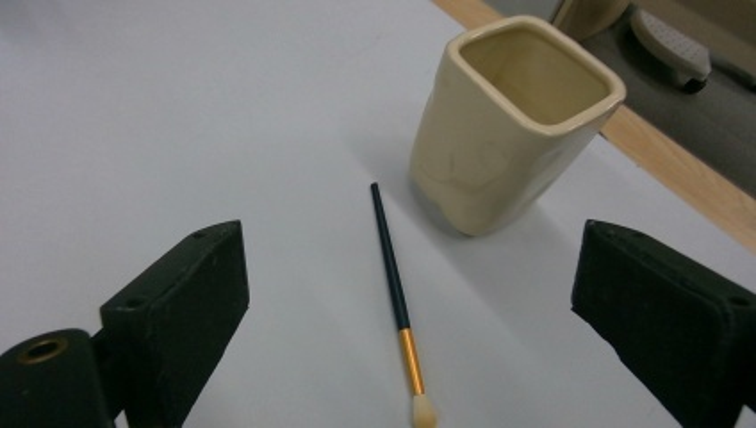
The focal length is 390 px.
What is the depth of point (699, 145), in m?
1.347
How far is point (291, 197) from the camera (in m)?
0.264
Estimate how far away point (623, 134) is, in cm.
38.3
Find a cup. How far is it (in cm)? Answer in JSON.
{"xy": [526, 95], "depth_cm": 25.6}
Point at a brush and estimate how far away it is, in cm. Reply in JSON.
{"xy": [421, 411], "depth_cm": 19.8}
